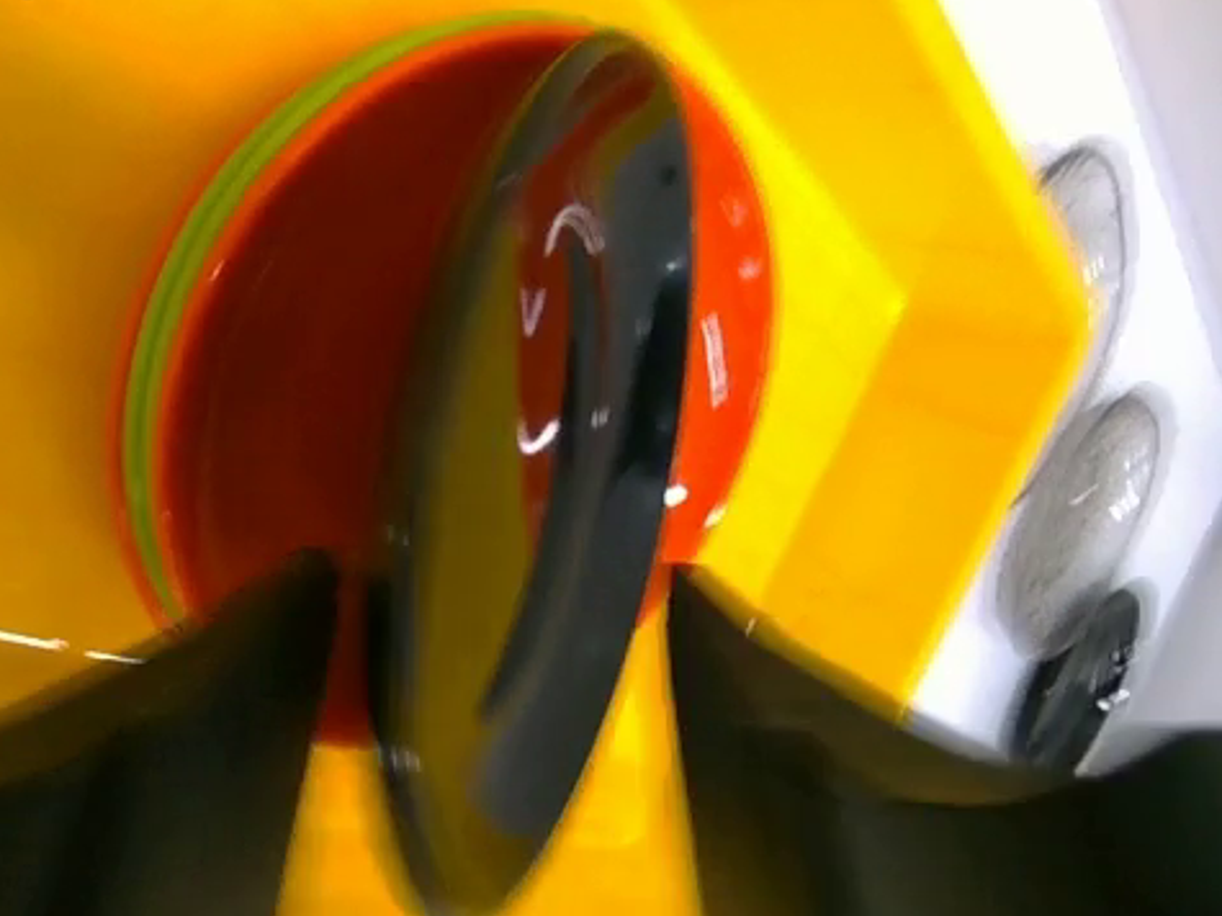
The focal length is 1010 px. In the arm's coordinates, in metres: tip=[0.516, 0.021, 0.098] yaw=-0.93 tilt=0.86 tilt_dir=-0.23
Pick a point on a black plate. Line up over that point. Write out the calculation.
Black plate: at (541, 415)
Where the gripper would land: (491, 575)
Offset right in the picture ≈ 0.000 m
Offset up in the picture ≈ 0.028 m
Picture right, in the arm's axes = (cos(yaw), sin(yaw)) = (cos(-0.93), sin(-0.93)) = (0.598, -0.802)
Picture up, in the arm's axes = (-sin(yaw), cos(yaw)) = (0.802, 0.598)
Move = offset right × picture right + offset up × picture up = 0.000 × (0.598, -0.802) + 0.028 × (0.802, 0.598) = (0.022, 0.017) m
Target = tip + move = (0.516, 0.021) + (0.022, 0.017) = (0.538, 0.038) m
Length of the move = √(0.022² + 0.017²) = 0.028 m
Already lined up (within 0.02 m)? 0.028 ≥ 0.02, so no
